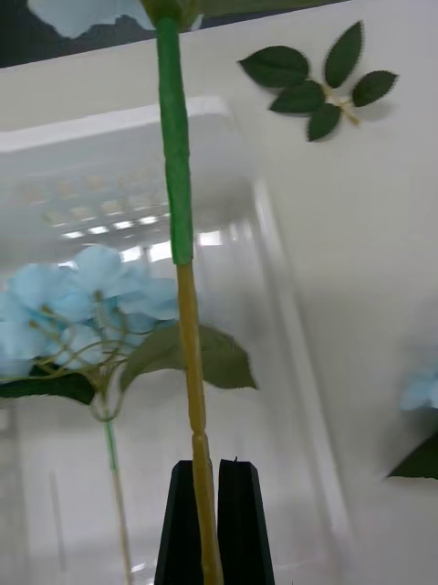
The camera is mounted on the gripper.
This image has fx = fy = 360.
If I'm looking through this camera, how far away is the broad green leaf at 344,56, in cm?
36.2 cm or so.
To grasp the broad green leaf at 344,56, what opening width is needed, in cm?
The broad green leaf at 344,56: about 2.9 cm.
